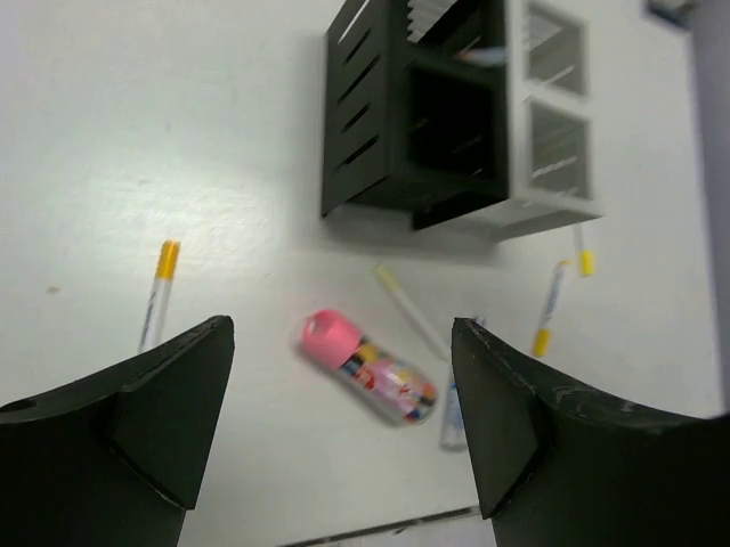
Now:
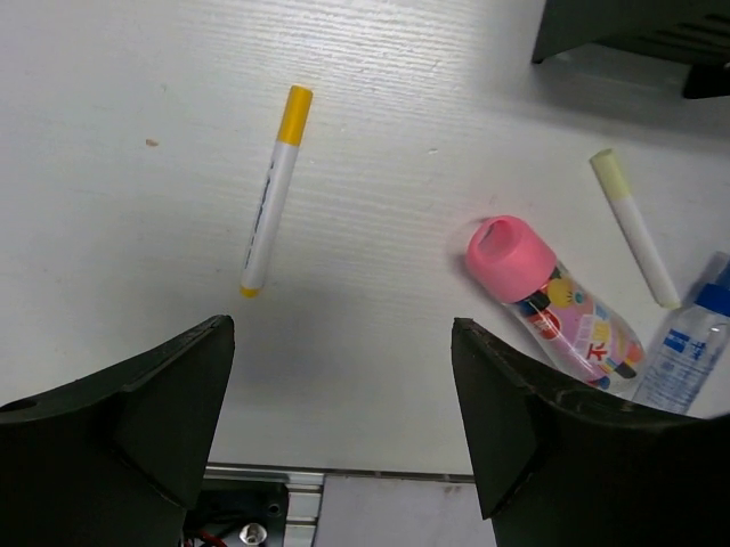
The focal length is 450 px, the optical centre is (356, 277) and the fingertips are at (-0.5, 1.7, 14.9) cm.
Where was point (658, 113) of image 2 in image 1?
[402, 239]
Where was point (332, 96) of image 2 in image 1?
[193, 246]
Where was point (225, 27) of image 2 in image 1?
[113, 208]
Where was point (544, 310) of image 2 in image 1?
[362, 367]
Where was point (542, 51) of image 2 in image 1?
[325, 209]
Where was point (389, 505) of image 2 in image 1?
out of view
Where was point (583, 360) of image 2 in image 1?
[398, 398]
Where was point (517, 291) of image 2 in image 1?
[340, 356]
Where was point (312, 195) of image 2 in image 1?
[185, 314]
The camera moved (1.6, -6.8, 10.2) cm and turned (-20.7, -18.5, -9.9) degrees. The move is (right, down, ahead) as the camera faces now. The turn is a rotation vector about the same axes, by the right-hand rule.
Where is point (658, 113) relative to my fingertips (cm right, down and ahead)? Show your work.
In image 1: (402, 239)
Lens distortion: too large to triangulate
Depth ≈ 27.0 cm
Right of the camera ≈ 18.4 cm
Down from the camera ≈ -10.0 cm
Offset = (right, down, depth) - fingertips = (18.4, -10.0, 27.0) - (-0.5, 1.7, 14.9) = (18.9, -11.7, 12.1) cm
Between the fingers? no
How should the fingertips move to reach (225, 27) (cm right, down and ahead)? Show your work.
In image 1: (113, 208)
Lens distortion: small
Corrected for the turn = (113, 208) rotated by (20.7, 18.5, 9.9) degrees = (288, 10)
Disparity in x = 288 - 225 = 63 px
Pixels from centre = 288 - 356 = -68 px
Depth = (focal length · move right - pixels from centre · move ahead) / disparity = (450 · 1.6 - (-68) · 10.2) / 63 = (720 - (-693.6)) / 63 = 1413.6 / 63 = 22.4 cm
Right of the camera ≈ -6.6 cm
Down from the camera ≈ -12.6 cm
Offset = (right, down, depth) - fingertips = (-6.6, -12.6, 22.4) - (-0.5, 1.7, 14.9) = (-6.1, -14.3, 7.5) cm
Between the fingers? no
